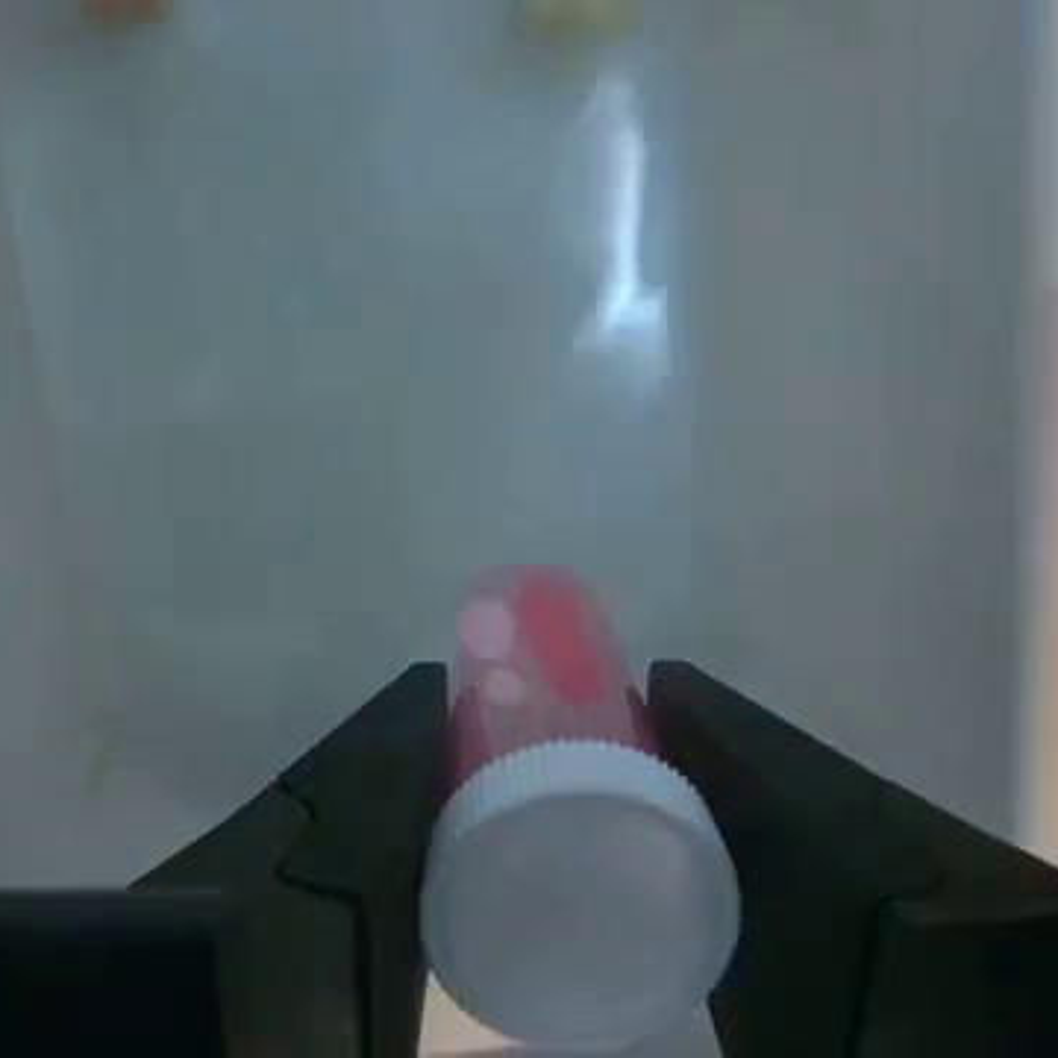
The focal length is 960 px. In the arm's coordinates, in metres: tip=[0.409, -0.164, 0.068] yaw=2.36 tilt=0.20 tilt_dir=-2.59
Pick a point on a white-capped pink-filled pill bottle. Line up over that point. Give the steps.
White-capped pink-filled pill bottle: pixel (551, 809)
Going straight down, the gripper lands at: (549, 696)
Gap right in the image ≈ -0.005 m
Gap up in the image ≈ 0.005 m, after correcting for the viewing angle (in raw pixels, the point is below the landing spot)
Image right, in the arm's axes = (cos(yaw), sin(yaw)) = (cos(2.36), sin(2.36)) = (-0.710, 0.704)
Image up, in the arm's axes = (-sin(yaw), cos(yaw)) = (-0.704, -0.710)
Move = gap right * image right + gap up * image up = -0.005 * (-0.710, 0.704) + 0.005 * (-0.704, -0.710) = (0.000, -0.007) m
Target = tip + move = (0.409, -0.164) + (0.000, -0.007) = (0.409, -0.171) m
Length of the move = sqrt(0.000^2 + (-0.007)^2) = 0.007 m
Lined up before the move (within 0.02 m)? 0.007 < 0.02, so yes
